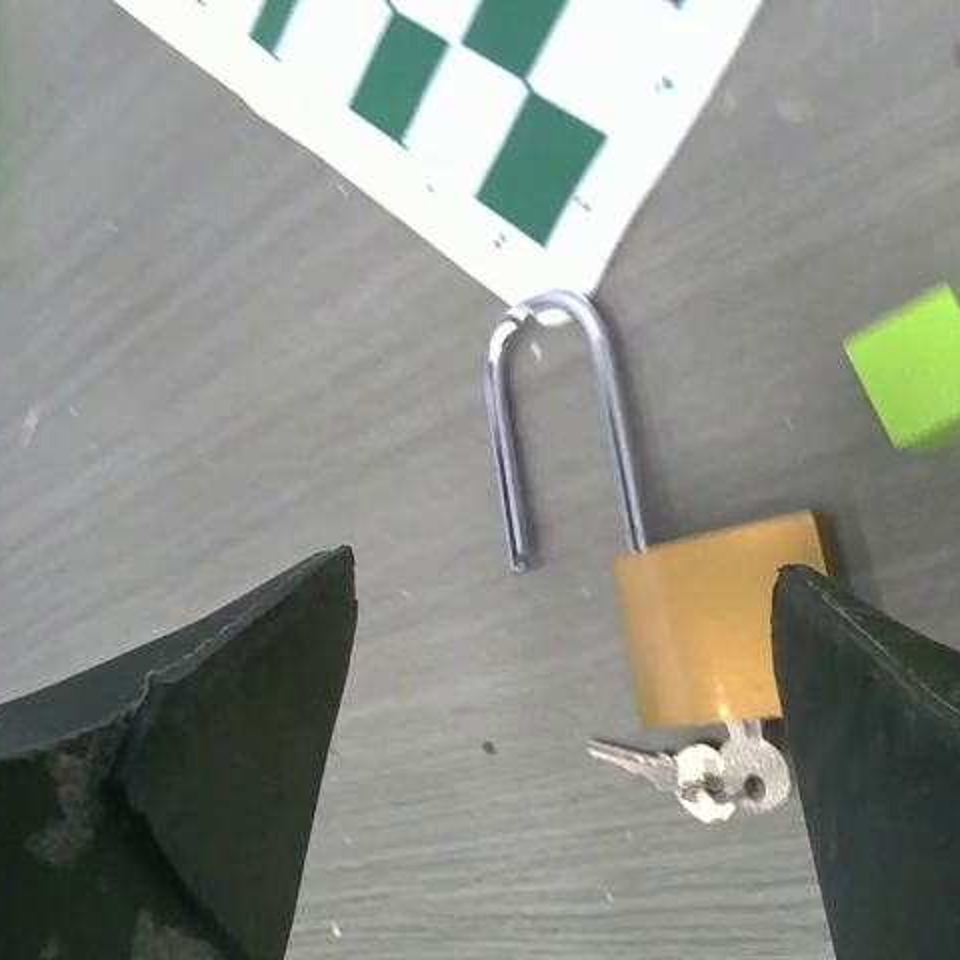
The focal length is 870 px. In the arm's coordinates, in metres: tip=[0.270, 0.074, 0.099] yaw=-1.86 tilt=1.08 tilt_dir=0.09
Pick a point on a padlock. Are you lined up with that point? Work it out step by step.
Padlock: pixel (719, 643)
Spot straight below the gripper: (727, 573)
Offset right in the image ≈ -0.002 m
Offset up in the image ≈ -0.016 m
Image right, in the arm's axes = (cos(yaw), sin(yaw)) = (cos(-1.86), sin(-1.86)) = (-0.285, -0.958)
Image up, in the arm's axes = (-sin(yaw), cos(yaw)) = (0.958, -0.285)
Move = offset right × image right + offset up × image up = -0.002 × (-0.285, -0.958) + (-0.016) × (0.958, -0.285) = (-0.015, 0.006) m
New position = tip + move = (0.270, 0.074) + (-0.015, 0.006) = (0.255, 0.080) m
Distance to move = √((-0.015)² + 0.006²) = 0.016 m
Lined up (within 0.02 m)? 0.016 < 0.02, so yes
